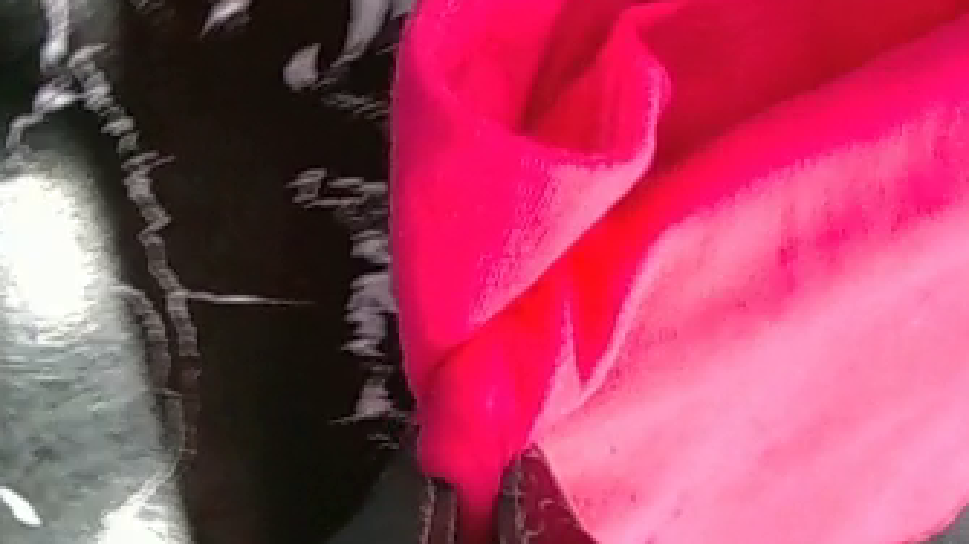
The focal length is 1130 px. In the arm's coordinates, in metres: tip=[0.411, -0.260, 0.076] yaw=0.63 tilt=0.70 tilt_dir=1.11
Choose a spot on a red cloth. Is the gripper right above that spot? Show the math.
Red cloth: at (802, 180)
Spot straight below the gripper: (269, 264)
Gap right in the image: about 0.055 m
Gap up in the image: about 0.026 m
Image right, in the arm's axes = (cos(yaw), sin(yaw)) = (cos(0.63), sin(0.63)) = (0.808, 0.589)
Image up, in the arm's axes = (-sin(yaw), cos(yaw)) = (-0.589, 0.808)
Move = gap right * image right + gap up * image up = 0.055 * (0.808, 0.589) + 0.026 * (-0.589, 0.808) = (0.029, 0.053) m
Goal = tip + move = (0.411, -0.260) + (0.029, 0.053) = (0.440, -0.207) m
Length of the move = sqrt(0.029^2 + 0.053^2) = 0.060 m
Lined up (within 0.02 m)? 0.060 >= 0.02, so no
